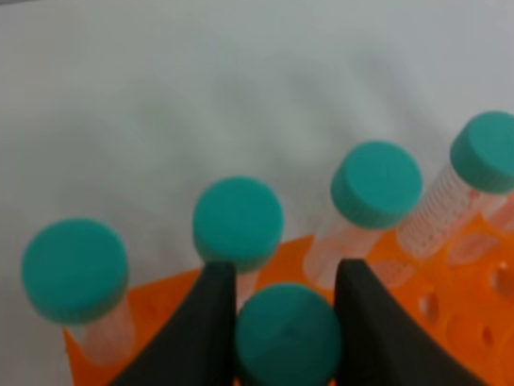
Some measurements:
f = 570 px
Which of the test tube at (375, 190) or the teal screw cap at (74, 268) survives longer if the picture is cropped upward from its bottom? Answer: the test tube
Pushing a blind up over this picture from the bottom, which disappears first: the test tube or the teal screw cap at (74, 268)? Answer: the teal screw cap
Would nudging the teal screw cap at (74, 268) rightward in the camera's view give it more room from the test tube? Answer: no
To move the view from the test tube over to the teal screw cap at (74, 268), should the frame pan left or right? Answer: left
